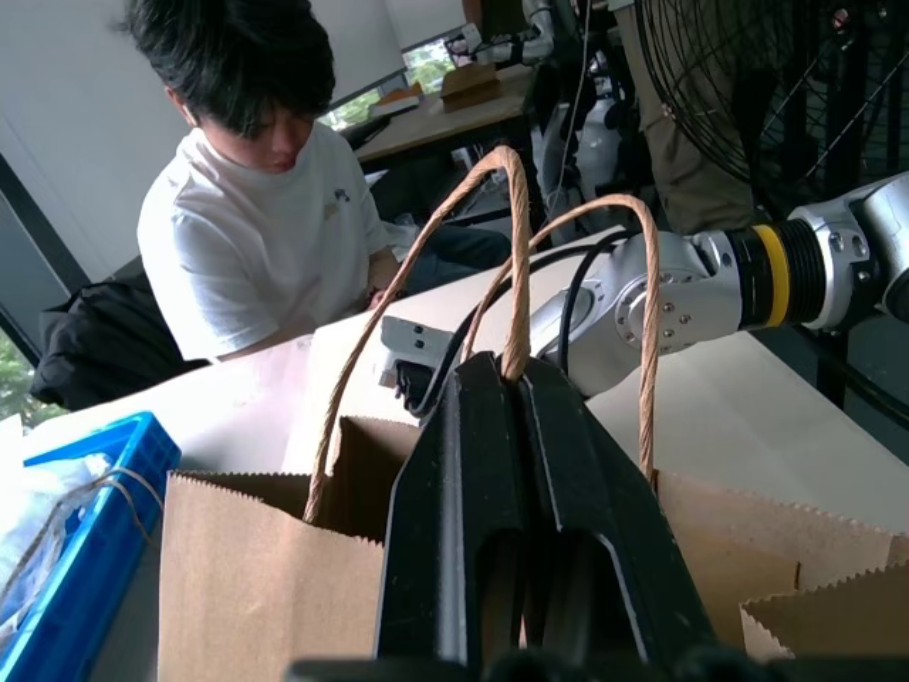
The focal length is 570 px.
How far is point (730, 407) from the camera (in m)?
0.36
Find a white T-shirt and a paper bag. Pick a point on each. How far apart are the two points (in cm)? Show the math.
White T-shirt: pixel (253, 255), depth ≈ 87.4 cm
Paper bag: pixel (266, 590), depth ≈ 13.8 cm
Difference in the image plane ≈ 33.3 cm
Depth difference = 87.4 - 13.8 = 73.6 cm
Straight-line distance = sqrt(difference in the image plane^2 + depth difference^2) = sqrt(33.3^2 + 73.6^2) = 80.8 cm
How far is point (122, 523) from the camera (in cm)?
41.6
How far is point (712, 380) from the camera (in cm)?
38.6
